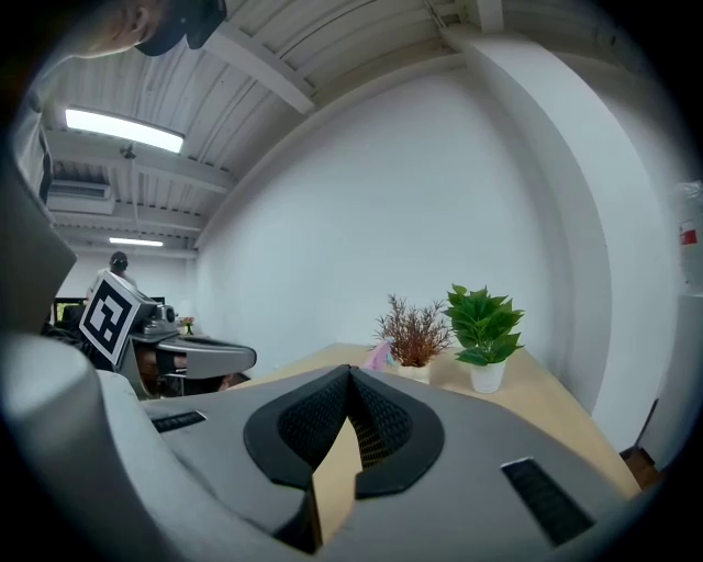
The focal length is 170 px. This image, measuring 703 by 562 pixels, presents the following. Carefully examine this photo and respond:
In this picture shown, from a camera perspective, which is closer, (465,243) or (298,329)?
(465,243)

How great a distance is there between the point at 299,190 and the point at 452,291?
1348 mm

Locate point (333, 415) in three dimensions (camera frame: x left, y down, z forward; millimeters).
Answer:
(11, 83, 83)

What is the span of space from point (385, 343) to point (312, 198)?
1211 mm

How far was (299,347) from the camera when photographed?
4.144 ft

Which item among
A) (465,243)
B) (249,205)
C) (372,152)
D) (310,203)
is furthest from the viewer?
(249,205)

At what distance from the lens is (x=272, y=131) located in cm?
144.3

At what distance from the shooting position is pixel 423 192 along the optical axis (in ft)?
2.773

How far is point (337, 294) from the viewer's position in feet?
3.578

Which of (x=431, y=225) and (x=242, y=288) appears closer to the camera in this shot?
(x=431, y=225)

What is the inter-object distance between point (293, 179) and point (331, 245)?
2.559 feet

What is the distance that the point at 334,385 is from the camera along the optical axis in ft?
0.300

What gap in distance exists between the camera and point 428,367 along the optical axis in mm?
454

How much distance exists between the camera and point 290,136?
4.566 feet

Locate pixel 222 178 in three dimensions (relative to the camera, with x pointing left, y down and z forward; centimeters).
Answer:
(194.2, -149.7, 188.2)

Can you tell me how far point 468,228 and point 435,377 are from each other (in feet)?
2.357

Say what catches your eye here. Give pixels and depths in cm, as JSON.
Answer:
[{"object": "pink spray bottle", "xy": [378, 356], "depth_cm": 32.5}]

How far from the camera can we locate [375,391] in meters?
0.079
